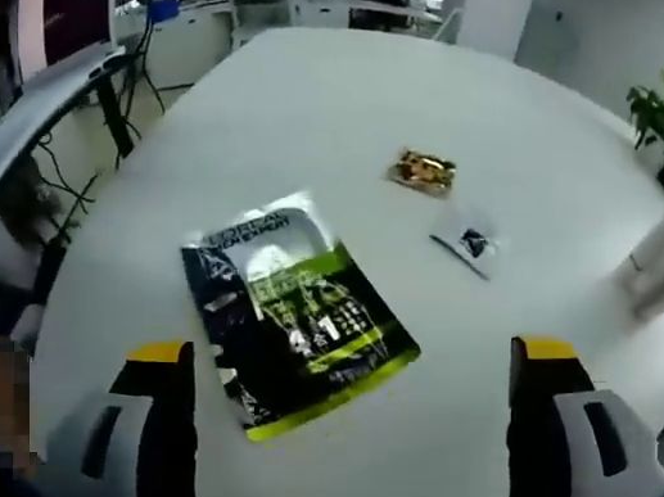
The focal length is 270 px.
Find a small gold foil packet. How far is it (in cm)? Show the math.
Location: (428, 174)
Opposite edges: (396, 162), (451, 181)
Apparent size = sqrt((451 - 396)^2 + (181 - 162)^2) = 58 px
True size: about 6.0 cm
Distance = focal length * true size / apparent size = 270 * 6.0 / 58 = 27.9 cm
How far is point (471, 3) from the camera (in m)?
1.81
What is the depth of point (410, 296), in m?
0.18
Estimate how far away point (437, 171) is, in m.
0.27
